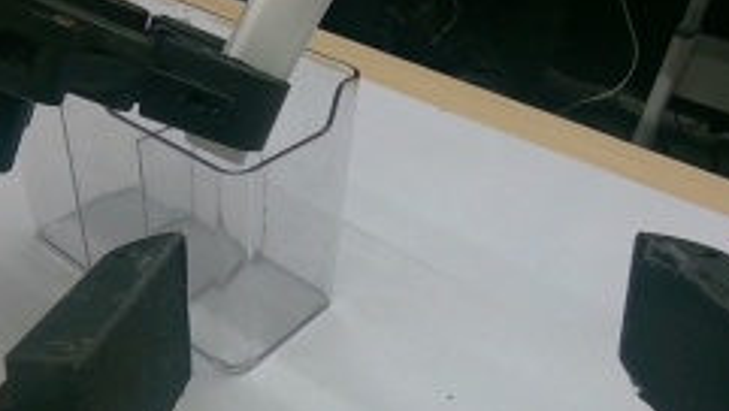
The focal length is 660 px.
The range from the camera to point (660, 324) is 9 centimetres.
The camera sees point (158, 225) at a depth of 22 centimetres.
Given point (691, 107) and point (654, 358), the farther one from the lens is point (691, 107).
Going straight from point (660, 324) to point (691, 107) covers 197 centimetres.
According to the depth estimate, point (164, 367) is 8 centimetres from the camera.
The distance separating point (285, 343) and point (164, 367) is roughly 17 centimetres.
